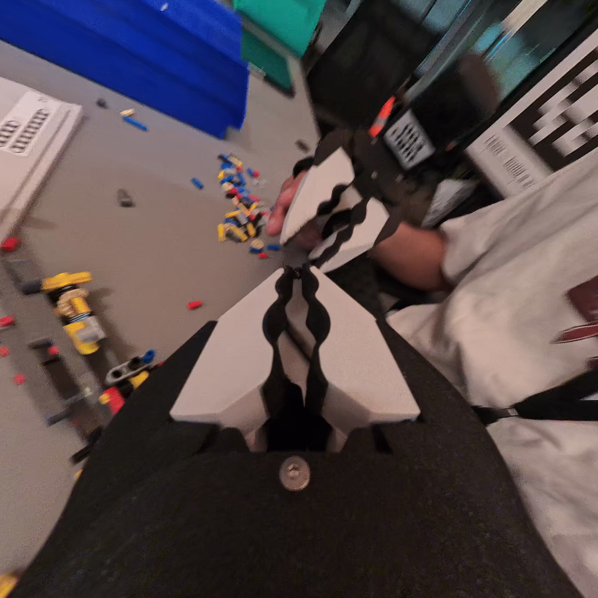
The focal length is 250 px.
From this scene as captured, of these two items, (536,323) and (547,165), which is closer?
(536,323)

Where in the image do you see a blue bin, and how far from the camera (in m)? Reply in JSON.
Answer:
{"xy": [145, 55], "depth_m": 0.283}

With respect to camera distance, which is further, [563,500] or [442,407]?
[563,500]

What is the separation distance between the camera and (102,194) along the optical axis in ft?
0.739

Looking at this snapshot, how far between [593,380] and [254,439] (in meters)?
0.281

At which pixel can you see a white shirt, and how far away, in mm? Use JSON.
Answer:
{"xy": [485, 323], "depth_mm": 283}

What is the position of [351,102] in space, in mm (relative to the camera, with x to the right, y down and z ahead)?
(209, -782, 1001)

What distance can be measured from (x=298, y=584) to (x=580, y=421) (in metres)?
0.301

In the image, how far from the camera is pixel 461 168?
2.081 feet

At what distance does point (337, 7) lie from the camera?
4.180 m

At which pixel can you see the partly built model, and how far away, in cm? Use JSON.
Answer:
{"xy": [74, 310], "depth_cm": 15.4}

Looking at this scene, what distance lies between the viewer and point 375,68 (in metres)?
0.966

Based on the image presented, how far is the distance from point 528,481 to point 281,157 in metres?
0.532

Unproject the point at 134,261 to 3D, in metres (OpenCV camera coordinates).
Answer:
(-0.136, -0.031, 0.208)

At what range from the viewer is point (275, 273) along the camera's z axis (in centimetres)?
12.7

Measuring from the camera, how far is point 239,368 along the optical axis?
77 mm

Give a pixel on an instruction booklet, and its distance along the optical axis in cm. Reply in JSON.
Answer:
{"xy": [29, 129], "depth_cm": 21.9}

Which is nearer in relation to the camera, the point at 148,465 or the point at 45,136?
the point at 148,465

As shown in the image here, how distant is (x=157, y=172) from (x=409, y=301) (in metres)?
0.425

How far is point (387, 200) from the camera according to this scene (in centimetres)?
22.1

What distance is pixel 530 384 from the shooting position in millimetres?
243
